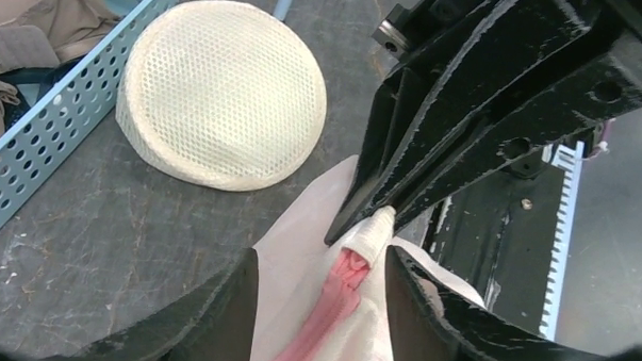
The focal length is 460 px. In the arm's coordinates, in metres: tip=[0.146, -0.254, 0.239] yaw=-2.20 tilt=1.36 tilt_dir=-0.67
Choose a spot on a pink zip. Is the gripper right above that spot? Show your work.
Pink zip: pixel (339, 299)
Spot straight below the gripper: (306, 286)
Offset right in the image ≈ 0.011 m
Offset up in the image ≈ -0.007 m
Image right, in the arm's axes = (cos(yaw), sin(yaw)) = (cos(-2.20), sin(-2.20)) = (-0.589, -0.808)
Image up, in the arm's axes = (-sin(yaw), cos(yaw)) = (0.808, -0.589)
Move = offset right · image right + offset up · image up = 0.011 · (-0.589, -0.808) + (-0.007) · (0.808, -0.589) = (-0.012, -0.005) m
Target = tip + move = (0.146, -0.254) + (-0.012, -0.005) = (0.134, -0.259) m
Distance to move = √((-0.012)² + (-0.005)²) = 0.013 m
Lined up (within 0.02 m)? 0.013 < 0.02, so yes
